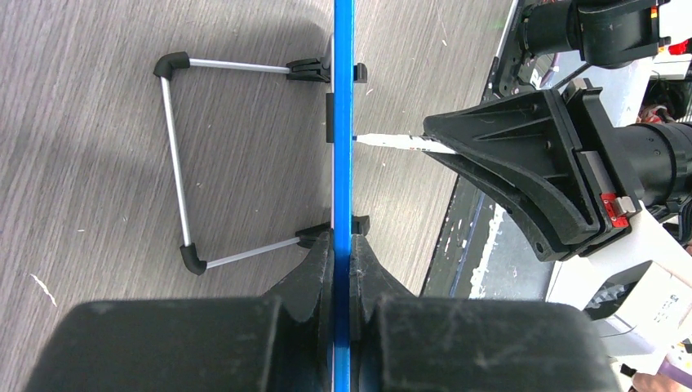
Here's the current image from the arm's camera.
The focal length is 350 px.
[request] Distance of pixel [392, 27] from the lens? (Unit: inches) Answer in a sentence.
[reply] It's roughly 13.8 inches from the lens.
[request] What's the 3D distance pixel [550, 291] to pixel [386, 265]? (Unit: inches) Tell me briefly.
[reply] Roughly 18.4 inches.
[request] What is the depth value of pixel [386, 265]? (Unit: inches) Answer in a sentence.
[reply] It's 16.1 inches away.
[request] please estimate depth for pixel [49, 288]
(Unit: inches) Answer in a sentence.
[reply] It's about 8.8 inches away.
